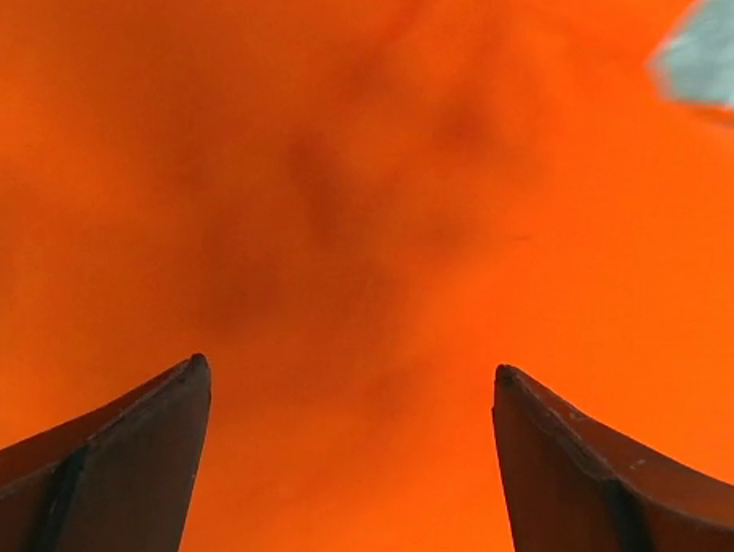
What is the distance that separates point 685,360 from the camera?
0.33 meters

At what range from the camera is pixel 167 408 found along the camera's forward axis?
0.12m

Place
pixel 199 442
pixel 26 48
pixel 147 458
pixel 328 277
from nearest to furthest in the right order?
1. pixel 147 458
2. pixel 199 442
3. pixel 26 48
4. pixel 328 277

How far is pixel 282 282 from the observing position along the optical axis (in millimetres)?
220

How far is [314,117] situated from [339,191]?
27 millimetres

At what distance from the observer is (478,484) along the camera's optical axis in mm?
283

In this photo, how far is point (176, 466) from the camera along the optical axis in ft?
0.41

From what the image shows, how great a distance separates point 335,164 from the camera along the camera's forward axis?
211 mm

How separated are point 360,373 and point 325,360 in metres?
0.02

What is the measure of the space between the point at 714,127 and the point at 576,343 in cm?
11.2

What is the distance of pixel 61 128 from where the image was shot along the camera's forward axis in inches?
6.83

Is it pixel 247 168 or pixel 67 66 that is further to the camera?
pixel 247 168

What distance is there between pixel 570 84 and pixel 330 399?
151 mm

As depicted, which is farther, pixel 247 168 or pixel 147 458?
pixel 247 168

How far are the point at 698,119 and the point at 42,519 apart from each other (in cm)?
28.3

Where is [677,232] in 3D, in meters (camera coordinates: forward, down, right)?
(0.286, -0.020, 0.143)

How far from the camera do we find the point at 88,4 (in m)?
0.17

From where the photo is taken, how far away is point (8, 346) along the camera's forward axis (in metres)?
0.19

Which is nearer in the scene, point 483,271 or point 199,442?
point 199,442

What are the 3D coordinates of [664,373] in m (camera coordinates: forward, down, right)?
(0.318, 0.051, 0.154)

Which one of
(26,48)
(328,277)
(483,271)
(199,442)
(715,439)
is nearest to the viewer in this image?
(199,442)

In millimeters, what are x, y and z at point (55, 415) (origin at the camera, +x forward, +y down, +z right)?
(201, 45, -101)

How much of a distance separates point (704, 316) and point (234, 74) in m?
0.26
